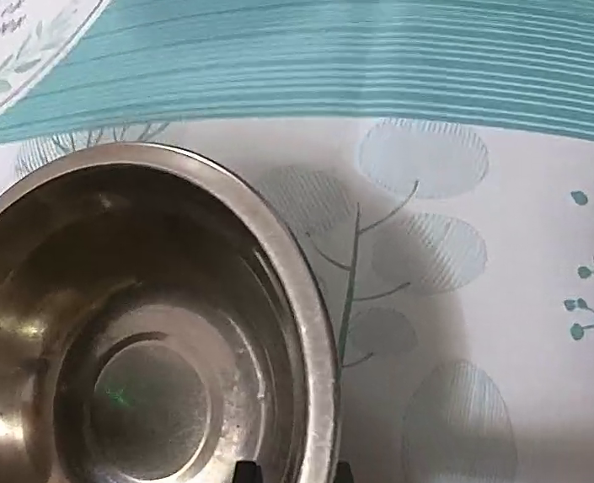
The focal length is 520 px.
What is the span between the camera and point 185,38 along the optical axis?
22.2 cm

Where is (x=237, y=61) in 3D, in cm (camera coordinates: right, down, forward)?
(-2.4, -7.7, 20.9)

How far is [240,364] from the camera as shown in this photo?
16.0cm

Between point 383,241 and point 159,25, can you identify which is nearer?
point 383,241

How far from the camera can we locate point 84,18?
25.3 centimetres

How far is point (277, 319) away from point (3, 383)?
0.109m

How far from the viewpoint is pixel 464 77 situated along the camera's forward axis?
17.9cm

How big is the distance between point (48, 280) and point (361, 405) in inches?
4.55

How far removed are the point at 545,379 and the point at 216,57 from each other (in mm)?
178

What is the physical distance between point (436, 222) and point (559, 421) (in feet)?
0.242

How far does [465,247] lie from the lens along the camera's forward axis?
15.9 cm

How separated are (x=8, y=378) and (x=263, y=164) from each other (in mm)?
123

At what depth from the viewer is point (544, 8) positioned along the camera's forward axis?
0.180 m

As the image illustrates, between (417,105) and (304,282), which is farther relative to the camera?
(417,105)

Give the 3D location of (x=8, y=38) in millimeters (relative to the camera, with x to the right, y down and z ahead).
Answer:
(-178, -139, 275)

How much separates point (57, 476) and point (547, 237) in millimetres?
187

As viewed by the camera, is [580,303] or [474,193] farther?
[474,193]

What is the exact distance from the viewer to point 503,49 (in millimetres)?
179

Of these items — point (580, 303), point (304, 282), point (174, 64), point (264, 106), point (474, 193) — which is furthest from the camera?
point (174, 64)

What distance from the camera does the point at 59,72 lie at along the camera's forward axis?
24.4 cm

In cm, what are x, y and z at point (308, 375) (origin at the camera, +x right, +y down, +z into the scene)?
(0.3, 2.9, 10.9)

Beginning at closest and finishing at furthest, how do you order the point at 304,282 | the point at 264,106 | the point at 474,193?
the point at 304,282
the point at 474,193
the point at 264,106

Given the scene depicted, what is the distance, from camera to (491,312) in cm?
15.1
